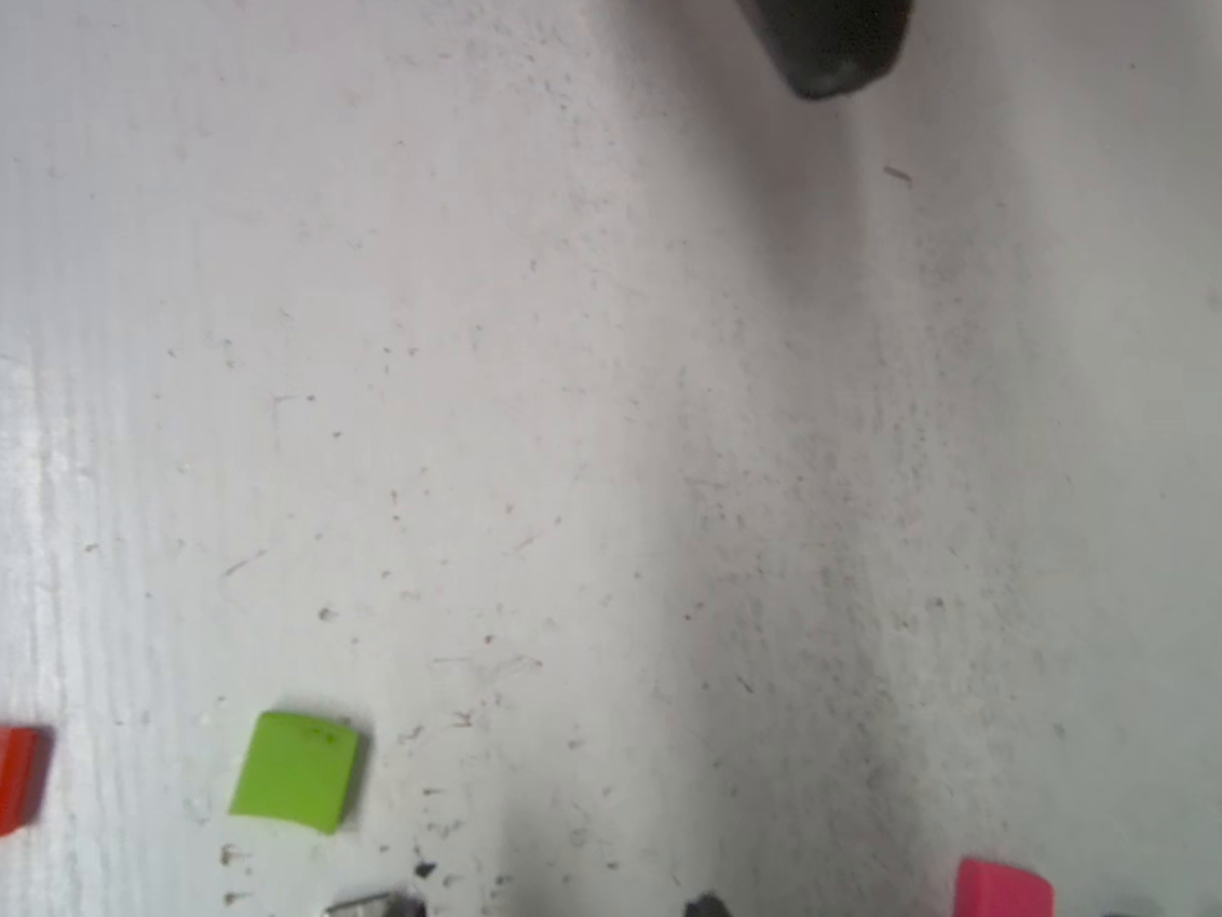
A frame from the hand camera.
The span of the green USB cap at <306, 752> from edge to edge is 0.02 metres.
